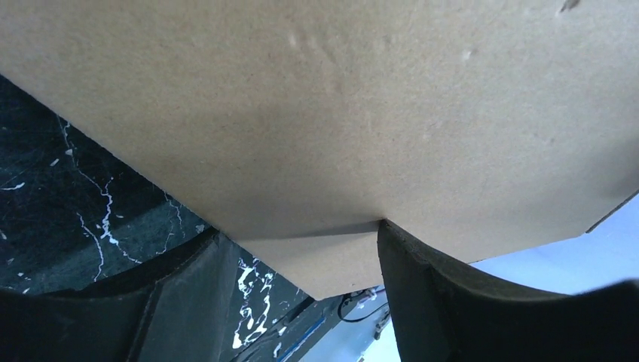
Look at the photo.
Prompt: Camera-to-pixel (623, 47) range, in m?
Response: Depth: 0.089 metres.

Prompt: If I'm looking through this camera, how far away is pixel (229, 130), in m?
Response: It's about 0.082 metres away.

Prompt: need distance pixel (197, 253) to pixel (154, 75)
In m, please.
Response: Roughly 0.052 metres.

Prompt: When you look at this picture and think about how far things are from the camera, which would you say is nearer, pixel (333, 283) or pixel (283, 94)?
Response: The nearer one is pixel (283, 94).

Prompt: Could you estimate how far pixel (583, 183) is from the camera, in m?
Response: 0.159 metres.

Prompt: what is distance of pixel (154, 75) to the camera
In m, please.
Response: Around 0.066 metres.

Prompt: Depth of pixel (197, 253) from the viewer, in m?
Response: Pixel (197, 253) sits about 0.096 metres away.

